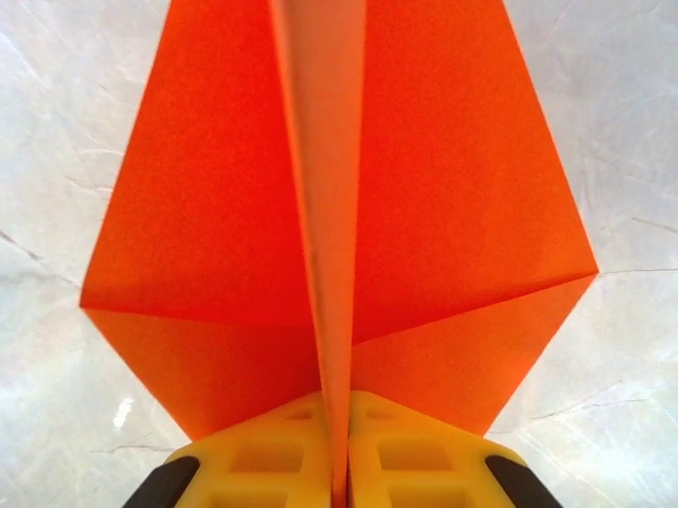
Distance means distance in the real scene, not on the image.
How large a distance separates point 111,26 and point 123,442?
11.9cm

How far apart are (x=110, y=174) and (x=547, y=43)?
114mm

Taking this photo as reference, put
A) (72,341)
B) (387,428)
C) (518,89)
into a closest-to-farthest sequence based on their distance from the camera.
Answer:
(387,428)
(518,89)
(72,341)

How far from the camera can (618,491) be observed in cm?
12.9

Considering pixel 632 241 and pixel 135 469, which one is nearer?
pixel 632 241

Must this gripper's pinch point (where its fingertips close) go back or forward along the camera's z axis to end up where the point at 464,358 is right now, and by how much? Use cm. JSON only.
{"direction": "forward", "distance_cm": 1.8}

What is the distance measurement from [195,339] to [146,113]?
0.06 metres

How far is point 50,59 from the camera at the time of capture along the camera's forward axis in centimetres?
10.3

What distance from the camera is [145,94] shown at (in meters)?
0.10

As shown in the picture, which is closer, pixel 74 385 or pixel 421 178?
pixel 421 178

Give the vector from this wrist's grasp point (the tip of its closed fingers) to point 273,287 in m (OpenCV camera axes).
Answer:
(-0.018, -0.027, 0.019)

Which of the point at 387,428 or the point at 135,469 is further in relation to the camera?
the point at 135,469

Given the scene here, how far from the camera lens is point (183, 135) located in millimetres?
104

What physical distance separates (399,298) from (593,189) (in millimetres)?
57

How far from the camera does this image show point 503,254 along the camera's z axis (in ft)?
0.35

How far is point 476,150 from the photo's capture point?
0.10m

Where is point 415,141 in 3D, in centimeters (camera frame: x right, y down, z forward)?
(2.0, -2.8, 10.1)

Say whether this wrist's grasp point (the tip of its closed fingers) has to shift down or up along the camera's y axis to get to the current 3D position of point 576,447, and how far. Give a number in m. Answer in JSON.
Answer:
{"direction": "down", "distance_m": 0.023}

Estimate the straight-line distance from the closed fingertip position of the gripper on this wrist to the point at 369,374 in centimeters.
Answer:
2.0

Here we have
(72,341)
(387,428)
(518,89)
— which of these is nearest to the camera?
(387,428)

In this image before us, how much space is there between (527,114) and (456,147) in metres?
0.02

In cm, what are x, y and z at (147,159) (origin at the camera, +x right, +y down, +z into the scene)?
(-4.7, -2.5, 10.5)

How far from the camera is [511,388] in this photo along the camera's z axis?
0.385ft

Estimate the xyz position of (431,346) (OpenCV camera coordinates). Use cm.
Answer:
(2.6, 2.4, 11.0)

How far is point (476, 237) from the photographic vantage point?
105 mm

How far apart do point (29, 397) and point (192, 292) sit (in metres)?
0.07

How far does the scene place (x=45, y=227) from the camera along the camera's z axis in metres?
0.11
